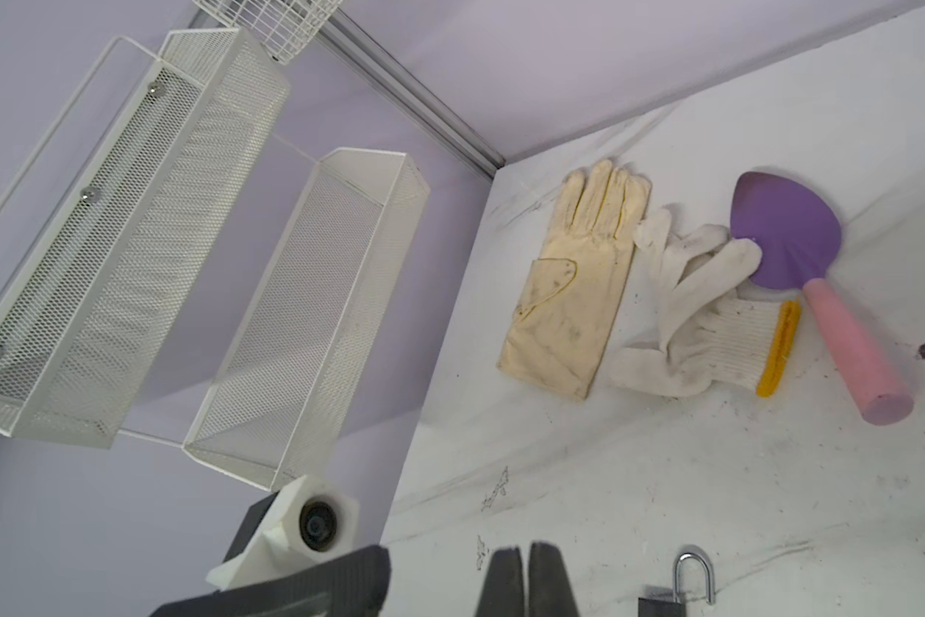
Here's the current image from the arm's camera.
Tracing a straight line with your finger from the white glove near x=723, y=338 toward the yellow glove near x=566, y=308, do you move right or left?
left
As the camera sees it, on which side, right or left, is the white glove near x=723, y=338 free to be touched without a sideways swipe also catching the yellow glove near x=566, y=308?
right
Suppose the small black padlock near x=659, y=614 gets nudged to the left in the picture; would it end up more centred?
yes
Suppose the left side of the image were blacked out. Would the small black padlock near x=659, y=614 be hidden?
no
In a depth map from this camera where larger values mean farther, would the small black padlock near x=659, y=614 have a larger value than the yellow glove near x=566, y=308?
no
